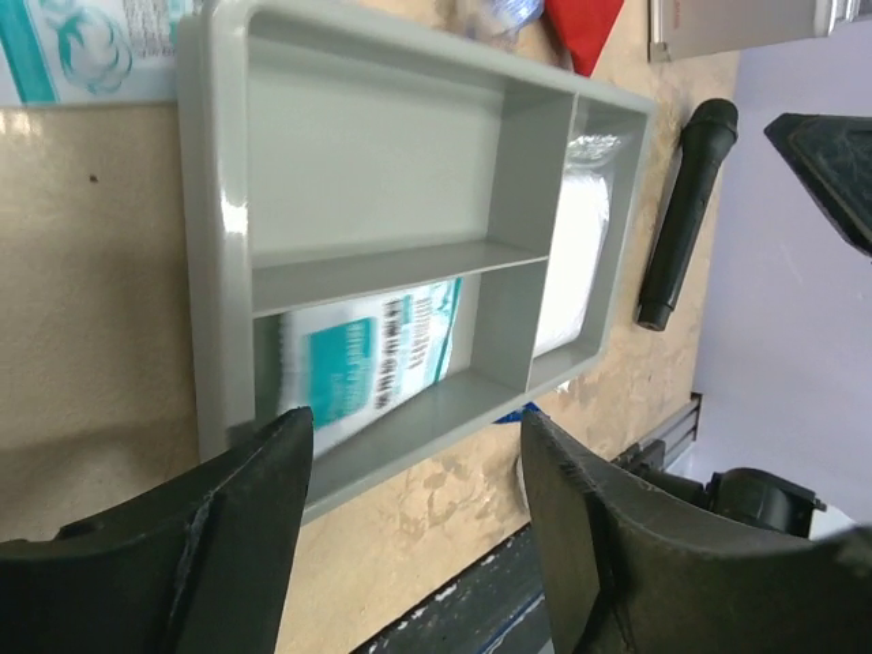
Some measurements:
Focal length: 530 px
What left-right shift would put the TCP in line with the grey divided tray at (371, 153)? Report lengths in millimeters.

Just about 16 millimeters left.

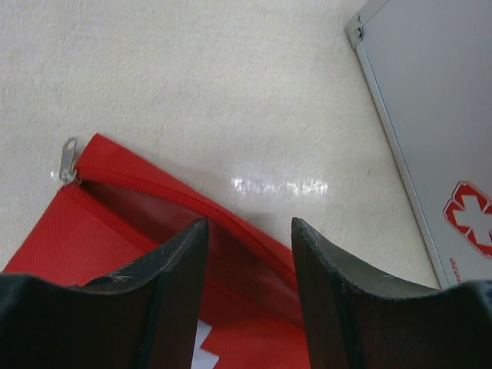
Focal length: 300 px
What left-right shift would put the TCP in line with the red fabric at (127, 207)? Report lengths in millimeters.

Just about 66 millimeters left.

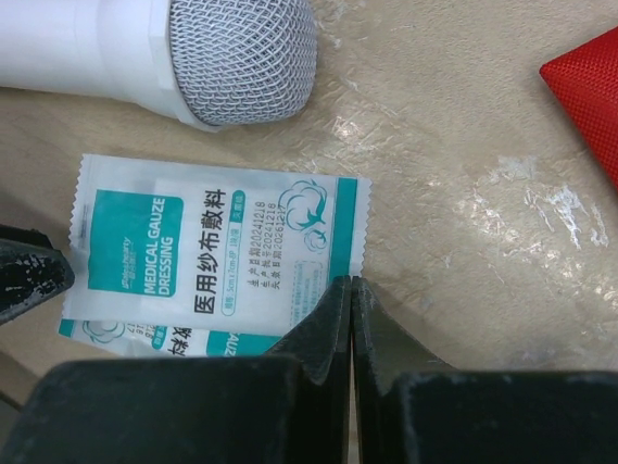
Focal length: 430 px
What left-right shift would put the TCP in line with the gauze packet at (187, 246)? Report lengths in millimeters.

Just about 58 millimeters left.

